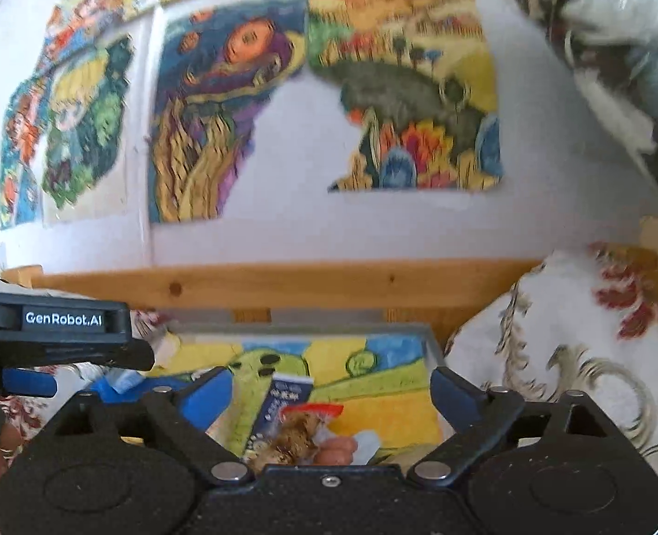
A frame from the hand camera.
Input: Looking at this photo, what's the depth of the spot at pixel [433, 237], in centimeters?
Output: 45.2 centimeters.
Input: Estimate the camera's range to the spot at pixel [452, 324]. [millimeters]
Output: 390 millimeters.
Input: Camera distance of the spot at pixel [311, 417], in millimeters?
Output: 266 millimeters.
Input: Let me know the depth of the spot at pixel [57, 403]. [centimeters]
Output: 26.4 centimeters.
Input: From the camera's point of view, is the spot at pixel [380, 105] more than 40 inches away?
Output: No.
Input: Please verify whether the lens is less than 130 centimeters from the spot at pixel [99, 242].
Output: Yes.
